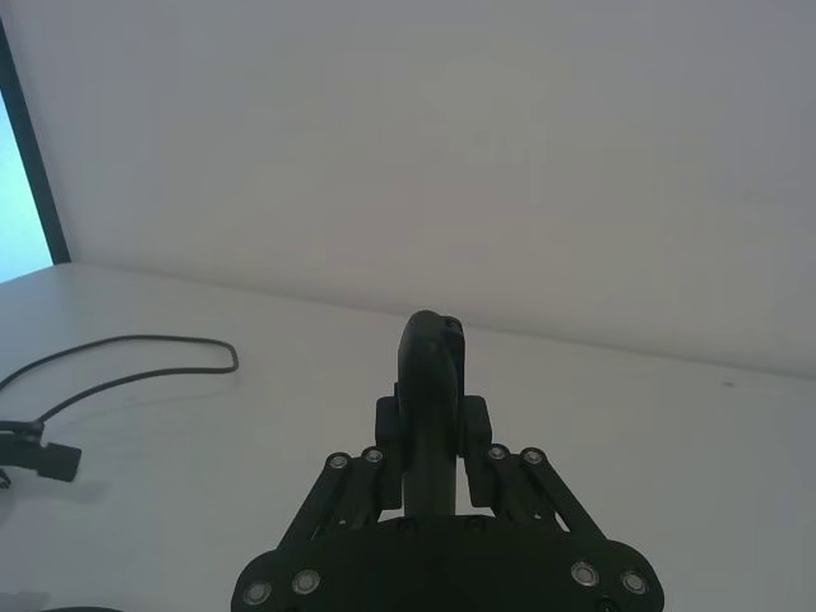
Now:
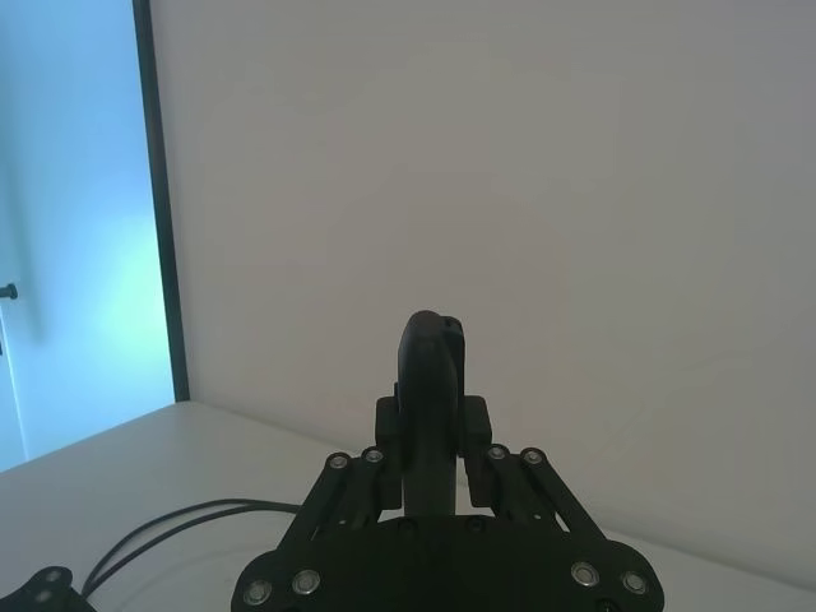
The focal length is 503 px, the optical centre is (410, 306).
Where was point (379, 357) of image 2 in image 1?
[273, 190]
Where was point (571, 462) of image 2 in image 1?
[465, 276]
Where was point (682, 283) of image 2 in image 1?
[565, 84]
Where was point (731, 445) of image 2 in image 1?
[602, 242]
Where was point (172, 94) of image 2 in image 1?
out of view
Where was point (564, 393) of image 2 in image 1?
[457, 208]
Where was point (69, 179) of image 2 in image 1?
out of view
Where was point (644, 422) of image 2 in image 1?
[529, 229]
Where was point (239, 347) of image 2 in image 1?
[118, 196]
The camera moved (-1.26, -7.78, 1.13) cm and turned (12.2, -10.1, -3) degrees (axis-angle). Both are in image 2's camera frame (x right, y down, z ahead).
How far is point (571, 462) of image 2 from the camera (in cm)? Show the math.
Same point in image 1: (465, 276)
Lens distortion: small
Without the rotation = (465, 276) rotated by (-12.2, 10.1, 3) degrees = (558, 390)
Disparity in y = 390 - 462 = -72 px
Pixels from centre = 390 - 306 = 84 px
Depth = (focal length * move down - pixels from centre * move ahead) / disparity = (503 * (-7.78) - 84 * 1.13) / (-72) = (-3913.34 - 94.92) / (-72) = -4008.26 / (-72) = 55.7 cm
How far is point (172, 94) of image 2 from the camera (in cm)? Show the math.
Same point in image 1: out of view, so can't triangulate
Depth: about 69.6 cm
